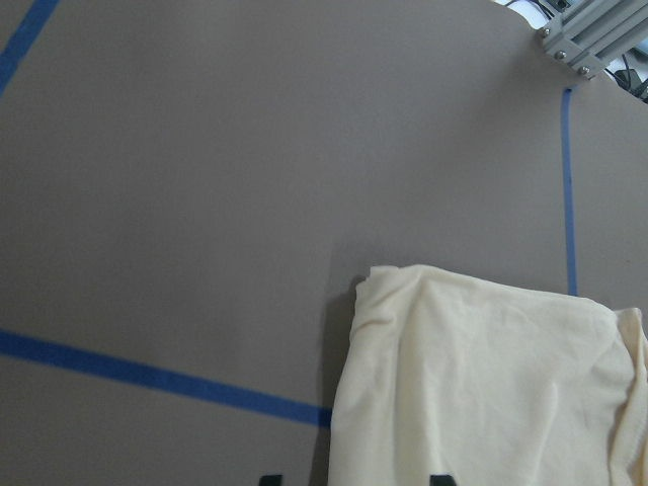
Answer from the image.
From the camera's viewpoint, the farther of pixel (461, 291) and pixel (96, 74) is pixel (461, 291).
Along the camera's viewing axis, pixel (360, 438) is 243 millimetres out.
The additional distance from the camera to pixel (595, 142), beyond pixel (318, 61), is 125 millimetres.
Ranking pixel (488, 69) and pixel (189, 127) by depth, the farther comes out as pixel (488, 69).
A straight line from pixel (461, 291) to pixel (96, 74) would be 252 millimetres long.
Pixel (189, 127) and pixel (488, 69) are 277 millimetres apart.
